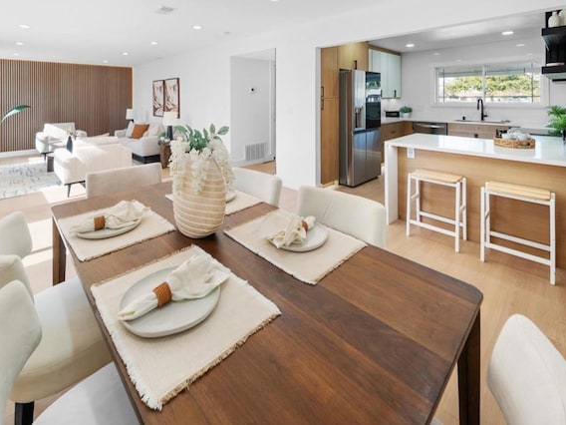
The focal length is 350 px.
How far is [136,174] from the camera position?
8.53 ft

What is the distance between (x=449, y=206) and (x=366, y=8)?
8.48ft

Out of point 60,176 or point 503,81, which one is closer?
point 60,176

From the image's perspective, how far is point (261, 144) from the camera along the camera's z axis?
7604mm

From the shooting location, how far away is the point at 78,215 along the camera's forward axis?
1766 mm

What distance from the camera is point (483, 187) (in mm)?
3221

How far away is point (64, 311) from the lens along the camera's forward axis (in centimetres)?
138

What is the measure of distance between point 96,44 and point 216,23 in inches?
121

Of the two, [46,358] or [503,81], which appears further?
[503,81]

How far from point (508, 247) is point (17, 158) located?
34.2 feet

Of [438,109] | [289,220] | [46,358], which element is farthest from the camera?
[438,109]

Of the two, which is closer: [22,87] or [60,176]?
[60,176]

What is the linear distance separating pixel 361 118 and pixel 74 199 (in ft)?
14.7

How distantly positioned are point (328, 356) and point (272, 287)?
33cm

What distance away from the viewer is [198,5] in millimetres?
4095

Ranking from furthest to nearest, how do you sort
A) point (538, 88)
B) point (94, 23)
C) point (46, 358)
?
1. point (538, 88)
2. point (94, 23)
3. point (46, 358)

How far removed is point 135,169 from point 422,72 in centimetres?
709

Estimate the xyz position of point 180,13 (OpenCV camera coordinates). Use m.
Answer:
(-1.31, -2.55, 4.44)

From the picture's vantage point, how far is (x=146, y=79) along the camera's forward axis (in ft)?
30.6

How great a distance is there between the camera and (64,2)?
12.9ft

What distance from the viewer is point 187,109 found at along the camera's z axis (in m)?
7.69

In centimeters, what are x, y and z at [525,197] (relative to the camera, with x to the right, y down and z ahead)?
(189, -12, 281)

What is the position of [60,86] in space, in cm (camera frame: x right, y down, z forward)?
(-615, -348, 941)
